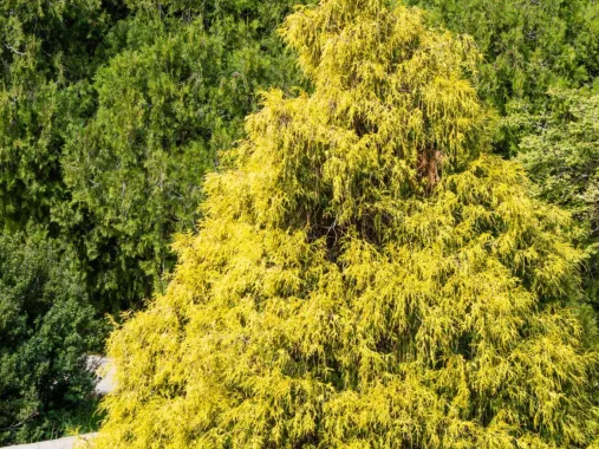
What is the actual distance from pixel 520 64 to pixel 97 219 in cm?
507

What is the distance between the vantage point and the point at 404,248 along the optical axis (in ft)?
19.2

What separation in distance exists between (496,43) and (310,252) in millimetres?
6668

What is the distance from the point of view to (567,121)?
1212 cm

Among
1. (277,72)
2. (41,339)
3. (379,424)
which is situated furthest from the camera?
(277,72)

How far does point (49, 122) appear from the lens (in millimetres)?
12005

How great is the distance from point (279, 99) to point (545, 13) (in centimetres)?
663

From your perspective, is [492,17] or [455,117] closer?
[455,117]

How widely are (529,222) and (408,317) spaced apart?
86 centimetres

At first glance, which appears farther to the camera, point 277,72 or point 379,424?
point 277,72

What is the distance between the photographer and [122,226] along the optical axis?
458 inches

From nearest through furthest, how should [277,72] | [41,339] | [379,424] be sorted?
[379,424] → [41,339] → [277,72]

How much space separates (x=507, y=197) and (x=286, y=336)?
1.46m

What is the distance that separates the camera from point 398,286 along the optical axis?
5.72 m

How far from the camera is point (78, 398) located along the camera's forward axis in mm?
8448

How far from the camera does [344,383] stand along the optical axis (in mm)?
5735

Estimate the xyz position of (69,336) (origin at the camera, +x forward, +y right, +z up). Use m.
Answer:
(8.38, -1.85, -0.90)

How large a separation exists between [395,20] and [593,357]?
2.19 m

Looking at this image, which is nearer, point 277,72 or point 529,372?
point 529,372

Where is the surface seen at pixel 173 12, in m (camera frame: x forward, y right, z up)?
(12.67, -1.53, 2.57)

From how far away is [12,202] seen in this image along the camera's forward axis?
489 inches

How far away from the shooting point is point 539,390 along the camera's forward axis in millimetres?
5588

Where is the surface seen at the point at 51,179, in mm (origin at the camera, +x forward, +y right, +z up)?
(12411, -2960, 543)
